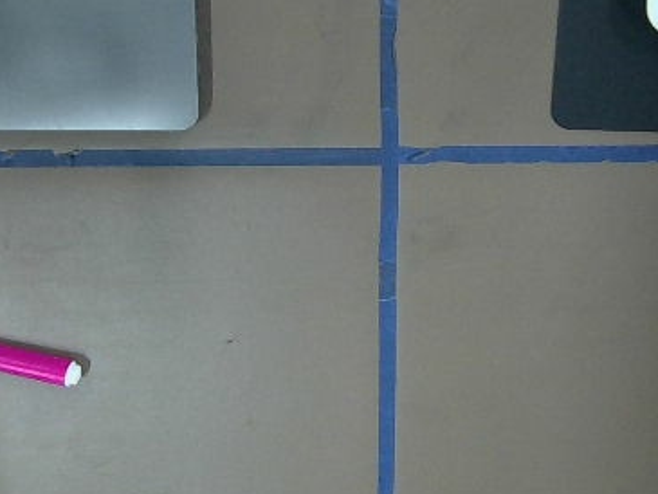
camera depth of the spot at pixel [402, 73]: 18.0 inches.
the spot at pixel [433, 262] z-depth: 19.0 inches.
depth of the spot at pixel [386, 417]: 19.8 inches.
depth at the spot at pixel [539, 182]: 18.5 inches.
straight-line distance the spot at pixel [402, 73] to the spot at pixel [455, 460]: 9.2 inches.
the spot at pixel [455, 460] camera distance: 20.0 inches.
